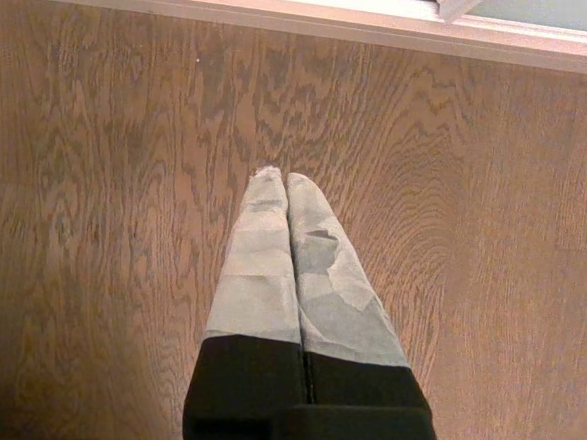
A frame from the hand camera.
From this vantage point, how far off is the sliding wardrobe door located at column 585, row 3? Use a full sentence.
The sliding wardrobe door located at column 585, row 3 sits 44.2 cm from the camera.
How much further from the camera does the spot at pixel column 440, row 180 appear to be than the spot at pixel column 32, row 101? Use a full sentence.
The extra depth of the spot at pixel column 440, row 180 over the spot at pixel column 32, row 101 is 7.8 cm.
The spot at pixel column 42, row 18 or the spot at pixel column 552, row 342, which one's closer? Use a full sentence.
The spot at pixel column 552, row 342 and the spot at pixel column 42, row 18 differ in depth, and the closer of them is the spot at pixel column 42, row 18.
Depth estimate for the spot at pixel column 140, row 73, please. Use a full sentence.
The spot at pixel column 140, row 73 sits 52.2 cm from the camera.
